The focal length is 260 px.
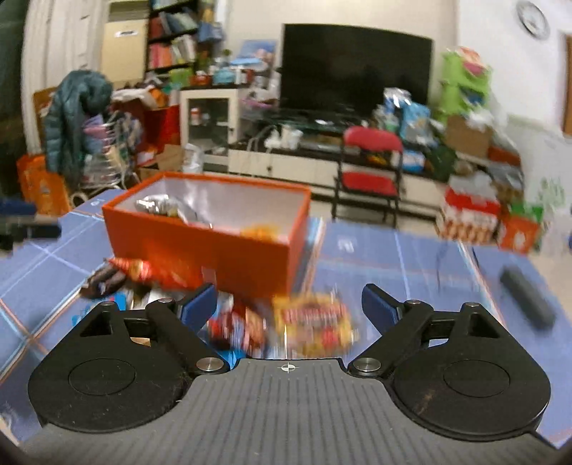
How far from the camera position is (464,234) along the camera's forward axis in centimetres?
129.5

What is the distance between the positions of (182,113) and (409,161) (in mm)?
1576

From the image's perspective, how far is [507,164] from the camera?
1.220m

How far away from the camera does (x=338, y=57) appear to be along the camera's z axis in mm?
1490

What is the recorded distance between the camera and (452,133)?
4.392 ft

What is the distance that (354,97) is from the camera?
1.590 metres

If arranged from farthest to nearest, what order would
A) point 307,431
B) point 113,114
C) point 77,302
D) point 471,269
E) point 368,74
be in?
point 368,74 > point 113,114 > point 471,269 > point 77,302 > point 307,431

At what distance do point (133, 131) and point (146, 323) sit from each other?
1.713 m

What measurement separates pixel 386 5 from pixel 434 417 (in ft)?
7.673

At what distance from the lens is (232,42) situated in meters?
1.886

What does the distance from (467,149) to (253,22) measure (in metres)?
1.921

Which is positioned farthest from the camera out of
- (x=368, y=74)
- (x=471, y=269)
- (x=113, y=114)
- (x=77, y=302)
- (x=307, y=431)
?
(x=368, y=74)

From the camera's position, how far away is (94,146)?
3.800 ft

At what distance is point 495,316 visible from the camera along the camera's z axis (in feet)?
1.020

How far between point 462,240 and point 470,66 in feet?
3.831

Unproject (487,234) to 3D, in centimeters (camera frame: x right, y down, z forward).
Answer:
(113.7, 6.1, 125.2)

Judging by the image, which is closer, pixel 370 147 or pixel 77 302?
pixel 77 302

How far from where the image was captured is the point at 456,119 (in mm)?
1324

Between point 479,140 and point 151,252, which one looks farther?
point 479,140

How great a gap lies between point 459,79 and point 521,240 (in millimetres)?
1116

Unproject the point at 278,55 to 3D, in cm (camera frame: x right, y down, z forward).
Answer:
(-10.9, -137.1, 186.4)

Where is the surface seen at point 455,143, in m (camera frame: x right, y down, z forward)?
(0.999, -0.490, 1.356)

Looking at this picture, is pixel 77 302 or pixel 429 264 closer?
pixel 77 302
